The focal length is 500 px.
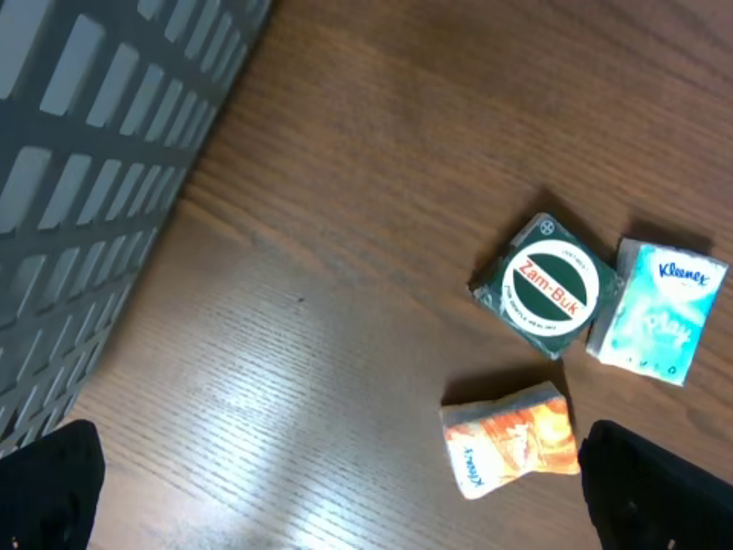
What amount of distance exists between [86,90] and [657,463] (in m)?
0.168

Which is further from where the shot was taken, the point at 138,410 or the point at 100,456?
the point at 138,410

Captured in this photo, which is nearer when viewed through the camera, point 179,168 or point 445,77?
point 179,168

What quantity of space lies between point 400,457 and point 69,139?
0.271 metres

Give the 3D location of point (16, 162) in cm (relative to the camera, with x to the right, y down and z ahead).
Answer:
(-9.6, -3.1, 12.9)

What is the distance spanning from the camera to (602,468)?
88 mm

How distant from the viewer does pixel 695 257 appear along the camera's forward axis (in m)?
0.288

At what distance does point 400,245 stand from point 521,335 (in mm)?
90

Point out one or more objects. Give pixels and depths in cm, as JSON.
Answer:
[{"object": "orange tissue pack", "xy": [509, 437], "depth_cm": 29.4}]

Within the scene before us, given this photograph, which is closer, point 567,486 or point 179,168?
point 179,168

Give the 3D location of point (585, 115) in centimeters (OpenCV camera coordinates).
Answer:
(13.2, -9.7, 30.8)

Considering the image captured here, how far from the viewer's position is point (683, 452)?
1.081ft

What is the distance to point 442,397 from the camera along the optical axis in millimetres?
327

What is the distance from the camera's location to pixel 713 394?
12.81 inches

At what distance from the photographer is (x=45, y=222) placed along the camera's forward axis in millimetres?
159

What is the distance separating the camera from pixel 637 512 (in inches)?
3.04

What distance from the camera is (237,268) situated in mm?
319

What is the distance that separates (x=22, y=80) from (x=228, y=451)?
27.5 centimetres
